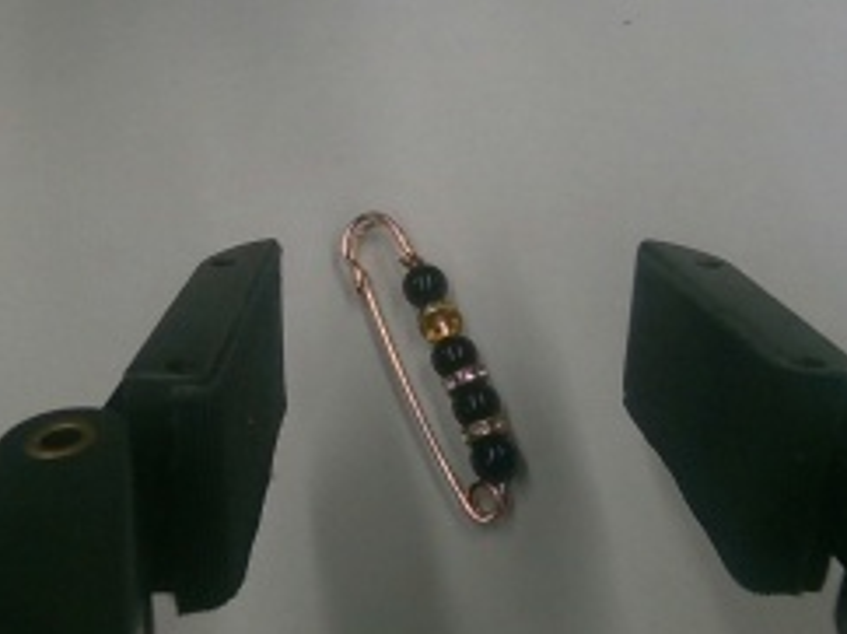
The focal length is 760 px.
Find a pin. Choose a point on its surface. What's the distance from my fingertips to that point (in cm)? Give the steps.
Where the fingertips would meet: pixel (433, 292), depth ≈ 11.2 cm
Pin: pixel (484, 499), depth ≈ 11.9 cm
Forward = object depth - fingertip depth = 11.9 - 11.2 = 0.7 cm
Right of the fingertips ≈ 0.9 cm
Down from the fingertips ≈ 3.3 cm
Straight-line distance = √(forward² + right² + down²) = √(0.7² + 0.9² + 3.3²) = 3.5 cm
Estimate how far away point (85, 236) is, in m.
0.144
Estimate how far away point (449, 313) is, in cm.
12.8
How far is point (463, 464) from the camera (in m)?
0.122
